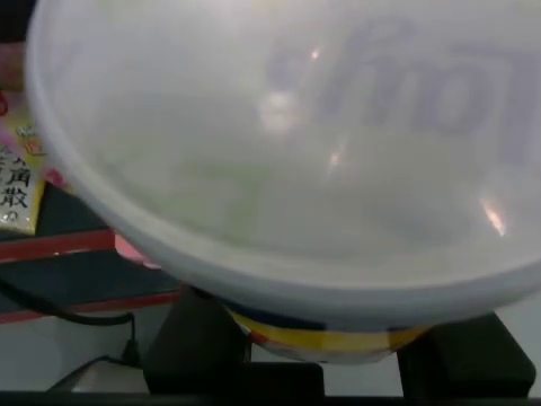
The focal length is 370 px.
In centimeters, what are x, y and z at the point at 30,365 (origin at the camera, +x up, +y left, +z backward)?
(-43.6, 63.9, -100.7)

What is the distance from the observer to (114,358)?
39.59 inches

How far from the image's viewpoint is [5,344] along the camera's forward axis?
1026mm

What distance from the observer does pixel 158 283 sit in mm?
999

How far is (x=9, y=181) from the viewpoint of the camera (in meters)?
0.640

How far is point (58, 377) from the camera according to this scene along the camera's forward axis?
0.996 metres

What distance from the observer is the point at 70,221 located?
0.639 m

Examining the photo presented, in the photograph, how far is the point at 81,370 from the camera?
3.148 ft

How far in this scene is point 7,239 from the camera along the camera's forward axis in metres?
0.626

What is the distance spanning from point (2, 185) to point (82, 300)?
18.40 inches

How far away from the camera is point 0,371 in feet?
3.306

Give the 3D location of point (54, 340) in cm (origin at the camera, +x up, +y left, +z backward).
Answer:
(-37.3, 58.6, -102.2)

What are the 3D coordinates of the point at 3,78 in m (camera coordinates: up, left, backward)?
(0.165, 0.352, -0.498)

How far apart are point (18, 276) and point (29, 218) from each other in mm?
513
